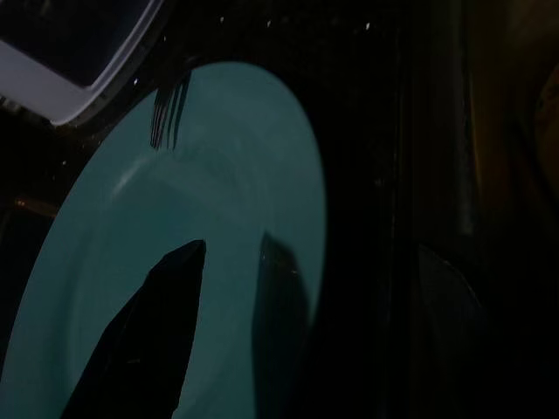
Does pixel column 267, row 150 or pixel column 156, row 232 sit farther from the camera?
Pixel column 156, row 232
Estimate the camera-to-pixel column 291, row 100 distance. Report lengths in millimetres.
~132 millimetres
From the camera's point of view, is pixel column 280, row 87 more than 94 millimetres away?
Yes
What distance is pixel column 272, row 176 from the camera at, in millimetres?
~134 millimetres
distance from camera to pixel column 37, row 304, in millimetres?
~213 millimetres
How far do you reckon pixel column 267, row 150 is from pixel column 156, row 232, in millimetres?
~84 millimetres
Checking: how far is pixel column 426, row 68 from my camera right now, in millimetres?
~138 millimetres
